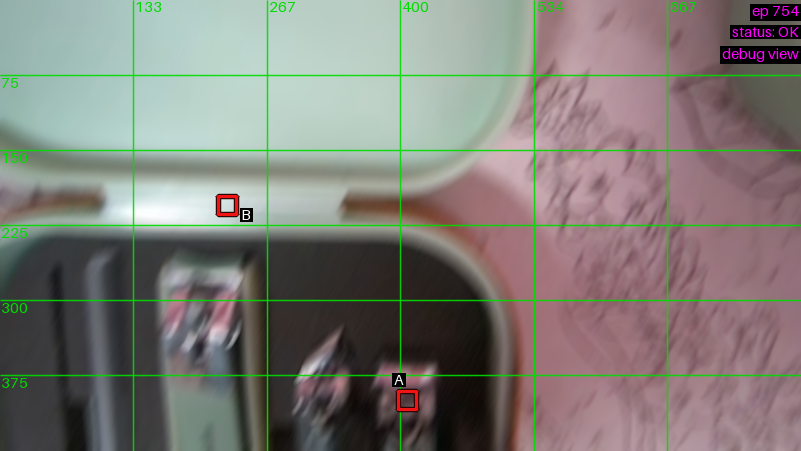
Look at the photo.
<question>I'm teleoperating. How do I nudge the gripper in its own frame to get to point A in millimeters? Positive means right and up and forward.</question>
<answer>[-2, +15, -3]</answer>
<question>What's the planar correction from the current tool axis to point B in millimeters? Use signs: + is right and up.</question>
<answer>[-34, +48]</answer>
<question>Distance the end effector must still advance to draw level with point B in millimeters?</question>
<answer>8</answer>
